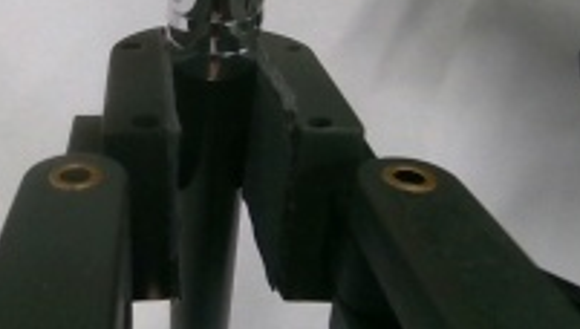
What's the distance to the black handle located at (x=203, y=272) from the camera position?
0.120 m

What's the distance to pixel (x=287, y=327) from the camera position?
0.190 m

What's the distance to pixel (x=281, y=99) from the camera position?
0.093 m

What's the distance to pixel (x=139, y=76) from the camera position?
0.097 m

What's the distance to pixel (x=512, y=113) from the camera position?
0.272 m

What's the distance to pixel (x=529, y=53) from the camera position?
0.295 m

